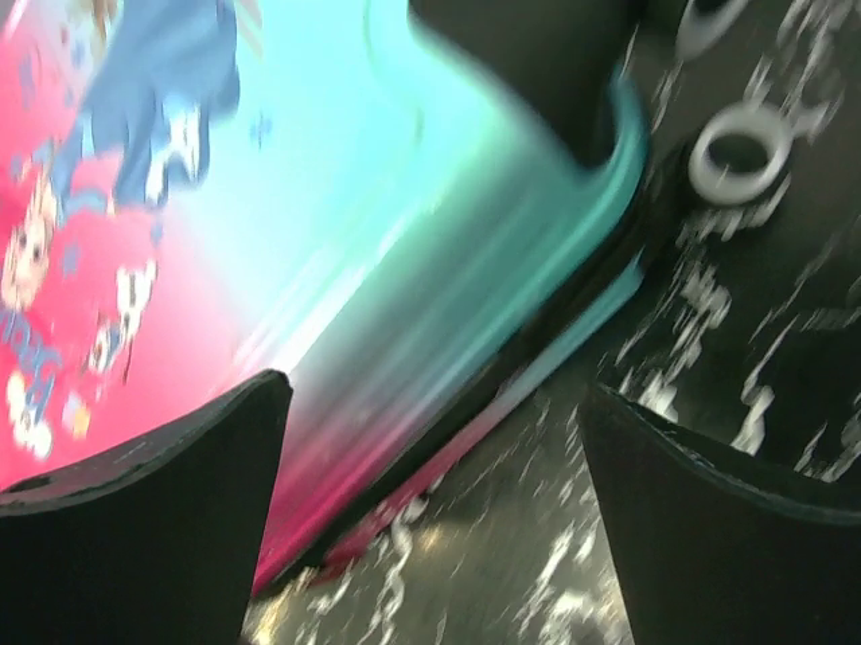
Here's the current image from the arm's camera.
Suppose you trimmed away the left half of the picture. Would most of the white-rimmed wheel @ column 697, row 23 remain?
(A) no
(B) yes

(B)

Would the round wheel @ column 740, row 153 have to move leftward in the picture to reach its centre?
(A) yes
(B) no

(A)

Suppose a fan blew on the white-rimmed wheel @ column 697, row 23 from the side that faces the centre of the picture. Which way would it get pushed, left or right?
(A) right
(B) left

(A)

